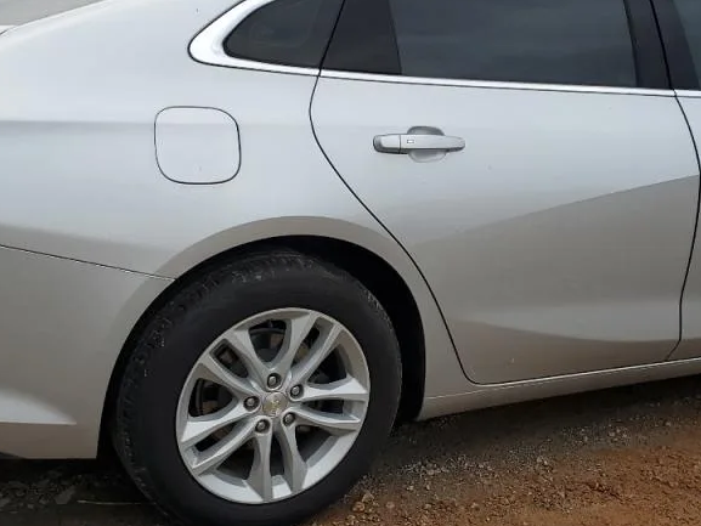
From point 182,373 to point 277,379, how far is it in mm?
263

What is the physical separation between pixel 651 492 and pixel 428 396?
2.45 ft

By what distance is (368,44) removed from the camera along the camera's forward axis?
3355 mm

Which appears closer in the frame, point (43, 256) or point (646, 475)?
point (43, 256)

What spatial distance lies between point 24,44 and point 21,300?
0.63 meters

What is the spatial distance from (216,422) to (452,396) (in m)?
0.73

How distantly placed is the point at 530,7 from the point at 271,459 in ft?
4.82

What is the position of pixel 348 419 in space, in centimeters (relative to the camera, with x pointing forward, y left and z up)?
(334, 0, -41)

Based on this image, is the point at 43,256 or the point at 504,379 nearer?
the point at 43,256

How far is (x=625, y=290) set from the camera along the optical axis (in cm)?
365

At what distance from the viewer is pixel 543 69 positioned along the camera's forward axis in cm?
356

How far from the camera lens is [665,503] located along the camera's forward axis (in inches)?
142

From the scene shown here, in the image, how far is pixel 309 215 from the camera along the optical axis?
10.2 feet

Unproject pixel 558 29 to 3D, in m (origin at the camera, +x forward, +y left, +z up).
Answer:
(3.62, -0.60, 0.68)

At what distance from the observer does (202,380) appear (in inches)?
124

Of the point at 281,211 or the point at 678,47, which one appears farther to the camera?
the point at 678,47

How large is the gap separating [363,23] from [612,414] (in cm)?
167

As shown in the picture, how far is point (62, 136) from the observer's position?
2.95m

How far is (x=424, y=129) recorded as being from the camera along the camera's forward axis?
3.31m

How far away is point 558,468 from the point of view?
12.5ft

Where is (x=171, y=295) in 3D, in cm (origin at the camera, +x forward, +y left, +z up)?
(308, 43, -8)
